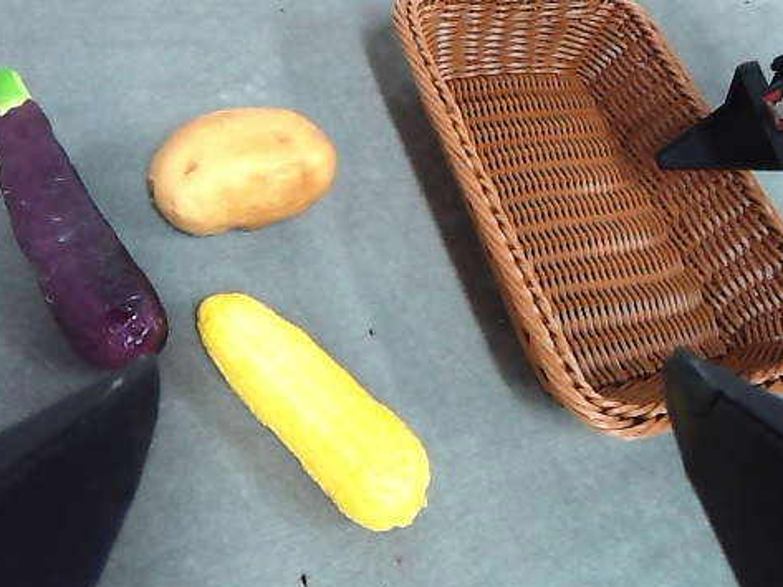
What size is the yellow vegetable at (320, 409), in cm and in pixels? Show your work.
Actual span ≈ 13.2 cm
Edge pixels: (217, 294), (415, 514)
Apparent span = √((415 - 217)² + (514 - 294)²) = 296 px
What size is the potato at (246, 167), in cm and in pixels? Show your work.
Actual span ≈ 9.2 cm
Edge pixels: (150, 179), (334, 157)
Apparent span = √((334 - 150)² + (179 - 157)²) = 185 px
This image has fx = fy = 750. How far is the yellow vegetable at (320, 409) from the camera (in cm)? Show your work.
Distance from the camera = focal length × actual span / apparent span = 750 × 13.2 / 296 = 33.4 cm
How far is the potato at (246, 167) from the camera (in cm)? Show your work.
Distance from the camera = focal length × actual span / apparent span = 750 × 9.2 / 185 = 37.3 cm
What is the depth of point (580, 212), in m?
0.478
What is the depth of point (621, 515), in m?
0.382
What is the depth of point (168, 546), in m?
0.311
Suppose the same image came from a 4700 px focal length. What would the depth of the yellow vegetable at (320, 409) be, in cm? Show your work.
Distance from the camera = focal length × actual span / apparent span = 4700 × 13.2 / 296 = 209.6 cm
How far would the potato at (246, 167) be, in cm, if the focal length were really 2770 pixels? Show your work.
Distance from the camera = focal length × actual span / apparent span = 2770 × 9.2 / 185 = 137.8 cm
